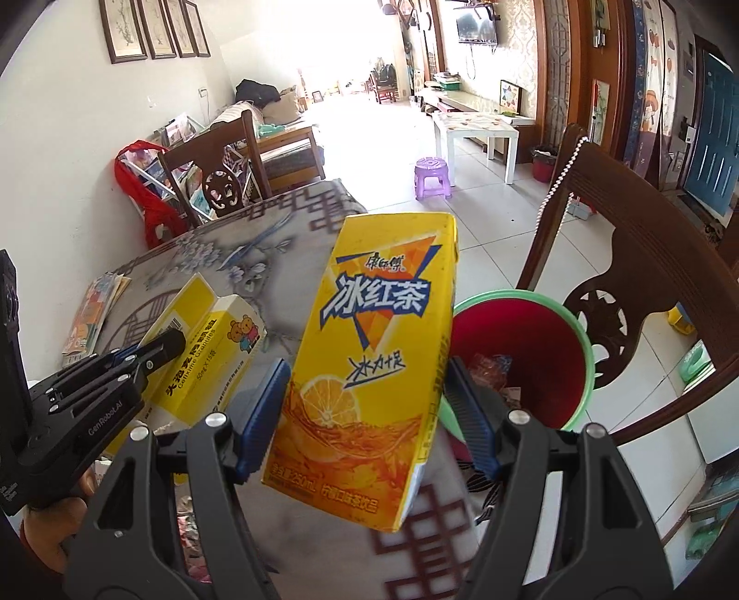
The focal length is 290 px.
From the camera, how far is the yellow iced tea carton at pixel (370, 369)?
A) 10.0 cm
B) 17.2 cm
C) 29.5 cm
A)
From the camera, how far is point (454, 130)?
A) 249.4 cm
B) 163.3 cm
B)
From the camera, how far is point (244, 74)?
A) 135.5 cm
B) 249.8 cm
B)
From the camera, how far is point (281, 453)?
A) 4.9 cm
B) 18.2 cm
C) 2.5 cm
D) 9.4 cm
D)
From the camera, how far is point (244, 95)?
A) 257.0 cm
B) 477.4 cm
A)
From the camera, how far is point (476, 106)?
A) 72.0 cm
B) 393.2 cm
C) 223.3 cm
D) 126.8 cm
C)
